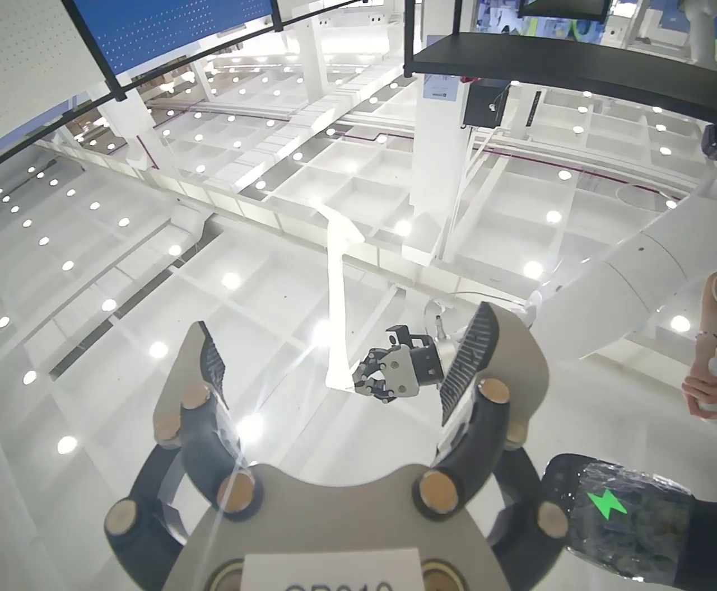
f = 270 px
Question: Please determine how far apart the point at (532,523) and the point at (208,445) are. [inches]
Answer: 3.3 in

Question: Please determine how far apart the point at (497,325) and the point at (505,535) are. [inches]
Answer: 2.2 in

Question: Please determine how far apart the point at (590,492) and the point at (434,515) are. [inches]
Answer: 21.5 in

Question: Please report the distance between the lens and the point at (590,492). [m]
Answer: 0.380 m

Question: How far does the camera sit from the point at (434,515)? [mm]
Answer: 52 mm

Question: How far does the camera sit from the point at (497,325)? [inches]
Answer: 3.5 in

